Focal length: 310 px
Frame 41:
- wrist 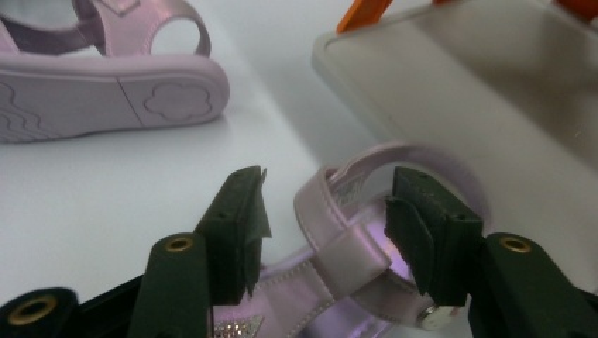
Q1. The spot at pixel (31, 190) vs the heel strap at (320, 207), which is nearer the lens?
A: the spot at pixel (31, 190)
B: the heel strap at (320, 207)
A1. B: the heel strap at (320, 207)

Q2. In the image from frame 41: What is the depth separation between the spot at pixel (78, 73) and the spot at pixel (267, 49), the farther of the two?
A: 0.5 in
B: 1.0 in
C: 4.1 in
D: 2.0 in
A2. C: 4.1 in

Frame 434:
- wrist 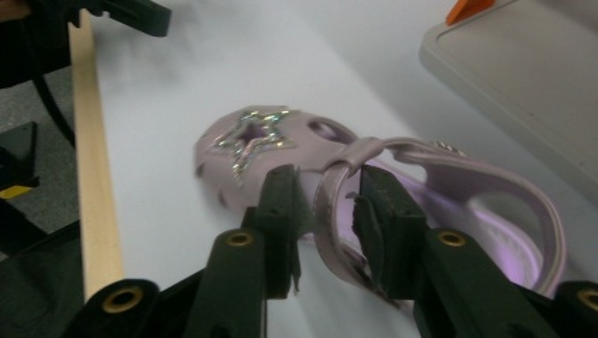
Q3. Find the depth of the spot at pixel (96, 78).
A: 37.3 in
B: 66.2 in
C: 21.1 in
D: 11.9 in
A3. D: 11.9 in

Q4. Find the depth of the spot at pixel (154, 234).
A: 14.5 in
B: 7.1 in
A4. B: 7.1 in

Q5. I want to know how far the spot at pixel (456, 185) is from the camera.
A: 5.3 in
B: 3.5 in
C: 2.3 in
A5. A: 5.3 in

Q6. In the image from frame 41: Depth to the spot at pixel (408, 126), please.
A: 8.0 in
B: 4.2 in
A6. A: 8.0 in

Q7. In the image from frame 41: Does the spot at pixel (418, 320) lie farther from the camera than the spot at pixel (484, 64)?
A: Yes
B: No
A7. B: No

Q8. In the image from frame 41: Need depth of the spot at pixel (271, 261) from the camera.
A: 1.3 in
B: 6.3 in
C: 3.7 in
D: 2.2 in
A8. B: 6.3 in

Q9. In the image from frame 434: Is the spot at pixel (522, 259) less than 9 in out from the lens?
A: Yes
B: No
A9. A: Yes

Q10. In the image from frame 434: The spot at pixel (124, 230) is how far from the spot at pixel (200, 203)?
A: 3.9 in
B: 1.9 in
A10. B: 1.9 in

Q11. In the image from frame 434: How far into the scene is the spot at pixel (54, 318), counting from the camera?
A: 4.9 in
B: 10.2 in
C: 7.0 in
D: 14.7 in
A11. B: 10.2 in

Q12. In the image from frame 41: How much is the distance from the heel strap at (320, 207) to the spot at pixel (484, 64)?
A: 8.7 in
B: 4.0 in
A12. A: 8.7 in

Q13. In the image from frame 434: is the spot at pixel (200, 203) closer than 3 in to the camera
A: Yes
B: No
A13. B: No

